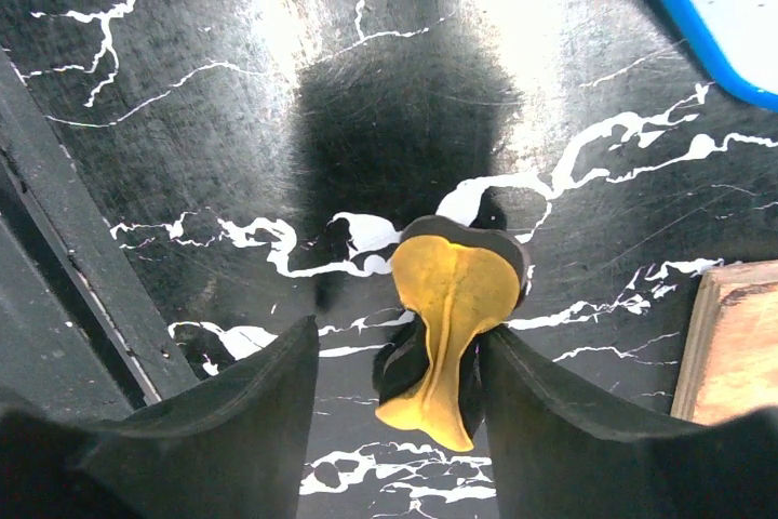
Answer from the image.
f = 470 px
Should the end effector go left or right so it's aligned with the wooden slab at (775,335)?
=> right
